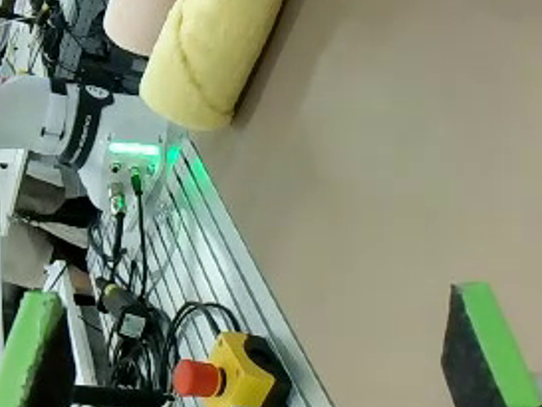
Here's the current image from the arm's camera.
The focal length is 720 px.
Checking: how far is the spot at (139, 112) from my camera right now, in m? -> 1.088
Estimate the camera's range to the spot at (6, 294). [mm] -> 1443
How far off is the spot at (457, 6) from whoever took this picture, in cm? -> 37.0
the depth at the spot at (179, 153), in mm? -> 1033
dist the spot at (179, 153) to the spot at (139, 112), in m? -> 0.111
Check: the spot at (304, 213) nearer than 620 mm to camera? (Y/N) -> Y.
